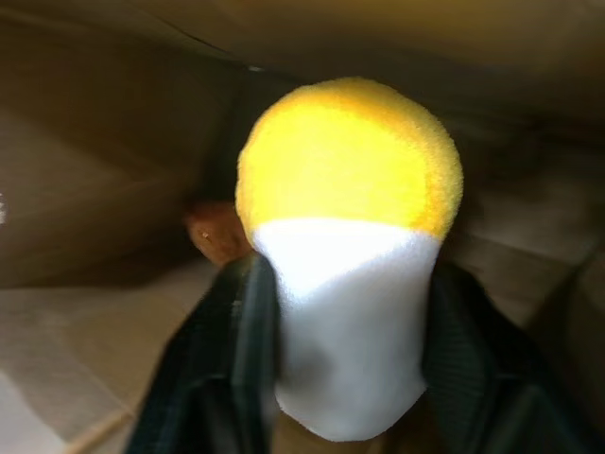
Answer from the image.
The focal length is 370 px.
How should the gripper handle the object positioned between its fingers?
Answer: It should close evenly on both sides with gentle pressure, as the object appears soft and could be deformed.
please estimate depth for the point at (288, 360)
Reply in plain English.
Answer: Around 81 mm.
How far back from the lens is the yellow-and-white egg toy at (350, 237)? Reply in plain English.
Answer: Looks like 72 mm.
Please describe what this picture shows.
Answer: The picture shows a rounded, plush-looking object, yellow at one end and white at the other, between two dark gripper fingers, with a small reddish-brown object partly visible behind it and brown, cardboard-like surfaces around them.
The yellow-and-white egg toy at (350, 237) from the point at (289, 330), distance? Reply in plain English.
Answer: They're about 25 mm apart.
